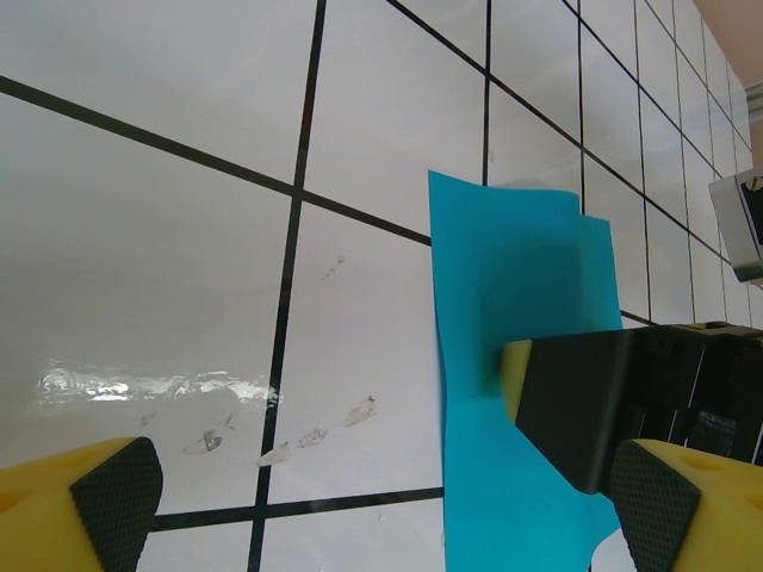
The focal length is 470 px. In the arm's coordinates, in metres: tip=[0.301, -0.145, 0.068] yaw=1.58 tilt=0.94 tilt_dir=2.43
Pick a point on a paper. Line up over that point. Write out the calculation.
Paper: pixel (522, 267)
Where the gripper would land: (248, 433)
Offset right in the image ~ 0.145 m
Offset up in the image ~ 0.073 m
Image right, in the arm's axes = (cos(yaw), sin(yaw)) = (cos(1.58), sin(1.58)) = (-0.009, 1.000)
Image up, in the arm's axes = (-sin(yaw), cos(yaw)) = (-1.000, -0.009)
Move = offset right * image right + offset up * image up = 0.145 * (-0.009, 1.000) + 0.073 * (-1.000, -0.009) = (-0.074, 0.144) m
New position = tip + move = (0.301, -0.145) + (-0.074, 0.144) = (0.227, -0.001) m
Length of the move = sqrt((-0.074)**2 + 0.144**2) = 0.162 m
Lined up before the move (within 0.02 m)? 0.162 >= 0.02, so no
